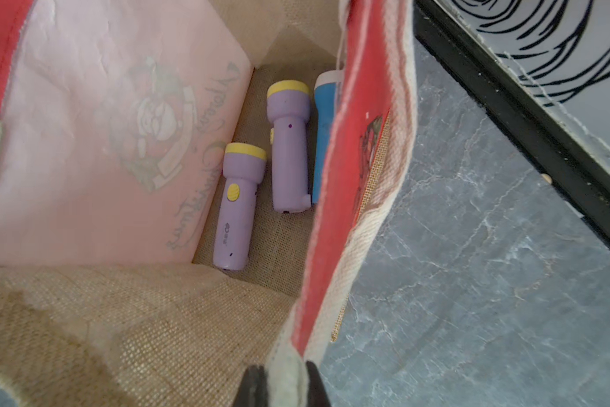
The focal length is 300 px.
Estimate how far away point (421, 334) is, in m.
0.26
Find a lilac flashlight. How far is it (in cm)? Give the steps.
Pixel: (243, 168)
Edges: (232, 269), (246, 144)
Size in pixels = √((246 - 232)² + (269 - 144)²) = 126 px
True size ≈ 11.6 cm
Depth = focal length · true size / size in pixels = 300 · 11.6 / 126 = 27.6 cm
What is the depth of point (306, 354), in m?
0.08
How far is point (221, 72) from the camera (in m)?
0.29
